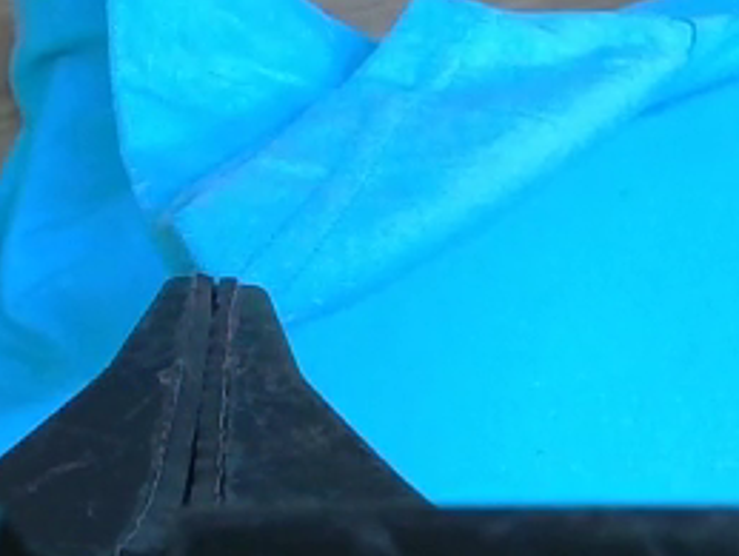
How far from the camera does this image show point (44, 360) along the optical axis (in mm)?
257

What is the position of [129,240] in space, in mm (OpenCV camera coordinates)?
(-58, -9, 266)

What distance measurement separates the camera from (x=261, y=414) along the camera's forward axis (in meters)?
0.096

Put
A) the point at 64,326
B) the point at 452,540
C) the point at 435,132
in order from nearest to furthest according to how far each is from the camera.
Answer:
the point at 452,540 → the point at 64,326 → the point at 435,132

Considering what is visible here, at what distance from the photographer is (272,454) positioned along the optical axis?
87 millimetres

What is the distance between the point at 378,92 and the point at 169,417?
0.203 meters

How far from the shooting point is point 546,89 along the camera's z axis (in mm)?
318

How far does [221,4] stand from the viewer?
0.848ft

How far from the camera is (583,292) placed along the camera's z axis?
35.3 cm

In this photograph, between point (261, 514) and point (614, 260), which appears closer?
point (261, 514)

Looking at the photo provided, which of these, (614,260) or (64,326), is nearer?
(64,326)

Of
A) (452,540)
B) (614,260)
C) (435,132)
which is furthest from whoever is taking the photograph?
(614,260)

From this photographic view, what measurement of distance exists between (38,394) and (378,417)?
9.9 centimetres

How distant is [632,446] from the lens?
1.170 ft

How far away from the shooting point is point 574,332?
35.1cm

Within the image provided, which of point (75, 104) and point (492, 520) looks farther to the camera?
point (75, 104)

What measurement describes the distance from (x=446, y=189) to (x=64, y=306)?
10.4 centimetres

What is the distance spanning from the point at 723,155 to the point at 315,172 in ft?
0.579

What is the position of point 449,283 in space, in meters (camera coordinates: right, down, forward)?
(0.023, 0.001, 0.331)

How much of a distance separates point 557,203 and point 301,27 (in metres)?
0.116

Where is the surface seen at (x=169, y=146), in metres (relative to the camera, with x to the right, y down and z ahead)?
(-0.047, -0.031, 0.256)

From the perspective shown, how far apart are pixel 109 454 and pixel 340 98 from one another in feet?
0.667

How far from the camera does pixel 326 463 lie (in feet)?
0.283
